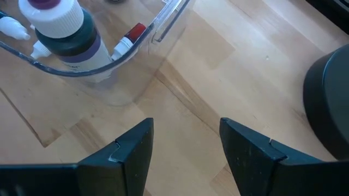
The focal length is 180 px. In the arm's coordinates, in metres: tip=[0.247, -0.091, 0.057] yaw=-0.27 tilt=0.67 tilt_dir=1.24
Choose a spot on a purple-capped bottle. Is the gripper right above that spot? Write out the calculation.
Purple-capped bottle: pixel (64, 27)
Going straight down, the gripper lands at: (181, 138)
Gap right in the picture ≈ -0.068 m
Gap up in the picture ≈ 0.046 m
Picture right, in the arm's axes = (cos(yaw), sin(yaw)) = (cos(-0.27), sin(-0.27)) = (0.964, -0.267)
Picture up, in the arm's axes = (-sin(yaw), cos(yaw)) = (0.267, 0.964)
Move = gap right × picture right + gap up × picture up = -0.068 × (0.964, -0.267) + 0.046 × (0.267, 0.964) = (-0.053, 0.062) m
New position = tip + move = (0.247, -0.091) + (-0.053, 0.062) = (0.194, -0.029) m
Length of the move = √((-0.053)² + 0.062²) = 0.082 m
Lined up (within 0.02 m)? 0.082 ≥ 0.02, so no
